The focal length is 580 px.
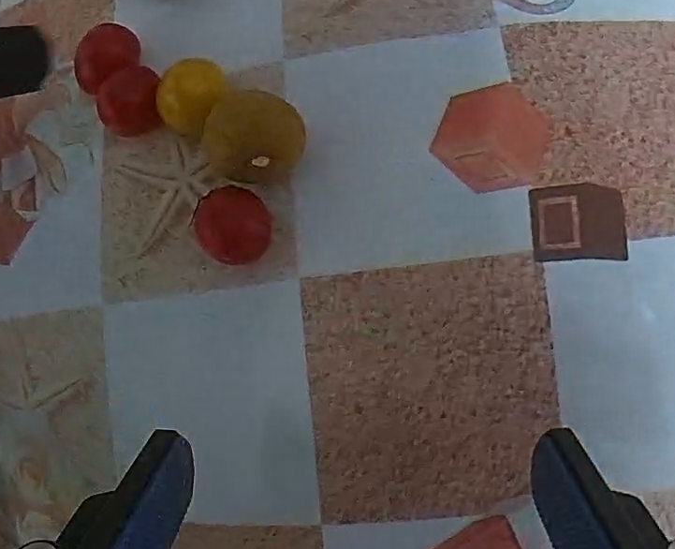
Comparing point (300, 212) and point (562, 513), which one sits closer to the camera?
point (562, 513)

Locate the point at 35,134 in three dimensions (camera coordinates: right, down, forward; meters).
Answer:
(-0.109, -0.051, 0.184)

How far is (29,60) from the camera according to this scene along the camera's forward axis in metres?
0.130

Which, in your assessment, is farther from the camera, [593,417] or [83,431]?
[83,431]

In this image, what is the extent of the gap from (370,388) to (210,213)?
6.1 centimetres

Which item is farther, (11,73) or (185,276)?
(185,276)

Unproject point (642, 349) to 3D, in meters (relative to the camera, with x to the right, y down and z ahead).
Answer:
(0.078, 0.019, 0.133)

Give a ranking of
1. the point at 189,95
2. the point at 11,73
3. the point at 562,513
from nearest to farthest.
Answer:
the point at 562,513 → the point at 11,73 → the point at 189,95

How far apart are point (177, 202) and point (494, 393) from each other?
4.12 inches

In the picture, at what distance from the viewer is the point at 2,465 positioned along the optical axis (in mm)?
169

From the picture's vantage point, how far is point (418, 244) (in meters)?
0.149

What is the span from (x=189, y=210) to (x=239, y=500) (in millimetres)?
84

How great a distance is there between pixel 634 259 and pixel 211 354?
117 mm

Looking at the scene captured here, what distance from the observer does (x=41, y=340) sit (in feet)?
0.560

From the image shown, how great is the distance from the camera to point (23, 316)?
17.4cm

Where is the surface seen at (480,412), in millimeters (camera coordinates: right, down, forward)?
(36, 35, 140)

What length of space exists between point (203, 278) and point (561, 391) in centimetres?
10.2

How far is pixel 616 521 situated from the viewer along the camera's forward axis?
0.249ft

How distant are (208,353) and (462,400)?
7.0cm

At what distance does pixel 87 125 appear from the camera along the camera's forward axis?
0.179m

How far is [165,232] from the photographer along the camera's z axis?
16.6 centimetres

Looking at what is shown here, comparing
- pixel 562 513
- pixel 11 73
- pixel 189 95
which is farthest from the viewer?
pixel 189 95

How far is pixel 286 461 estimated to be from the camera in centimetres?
14.9
